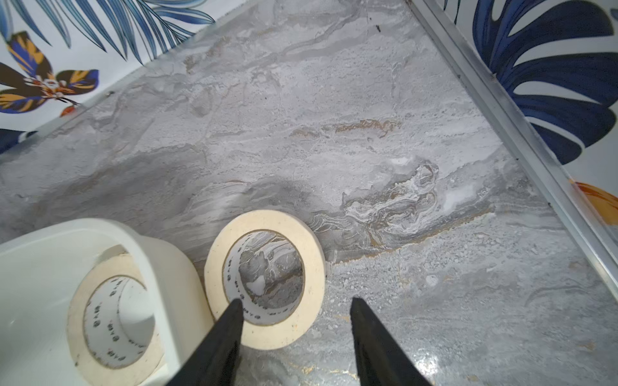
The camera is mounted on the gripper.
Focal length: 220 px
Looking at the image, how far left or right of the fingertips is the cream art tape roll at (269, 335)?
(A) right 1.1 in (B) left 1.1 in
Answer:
B
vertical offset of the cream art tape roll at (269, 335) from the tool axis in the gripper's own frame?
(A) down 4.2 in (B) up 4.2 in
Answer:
A
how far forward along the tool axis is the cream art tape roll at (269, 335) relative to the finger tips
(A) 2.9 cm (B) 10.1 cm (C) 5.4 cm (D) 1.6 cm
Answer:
C
